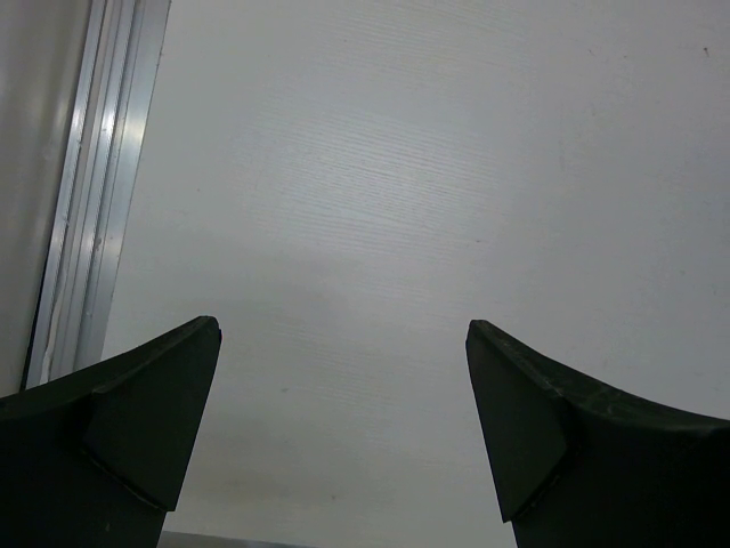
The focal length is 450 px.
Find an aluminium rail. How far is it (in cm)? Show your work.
Position in the image: (97, 193)
Edge pixels: (59, 187), (130, 200)
Span in the image = sqrt((130 - 59)^2 + (200 - 187)^2) = 72 px
Physical span: about 5.9 cm
Depth = focal length * physical span / span in the image = 450 * 5.9 / 72 = 36.9 cm
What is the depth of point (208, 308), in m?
0.378
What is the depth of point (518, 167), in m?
0.413
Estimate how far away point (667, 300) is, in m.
0.432
